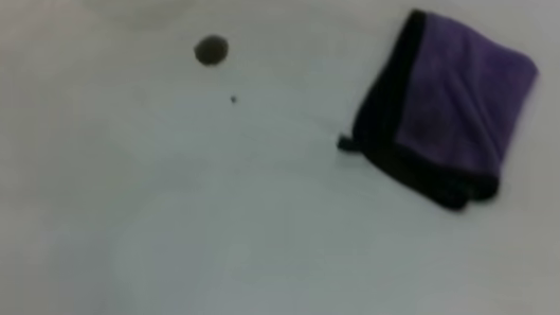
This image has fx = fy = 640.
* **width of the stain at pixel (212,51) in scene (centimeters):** 3
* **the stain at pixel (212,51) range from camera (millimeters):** 512
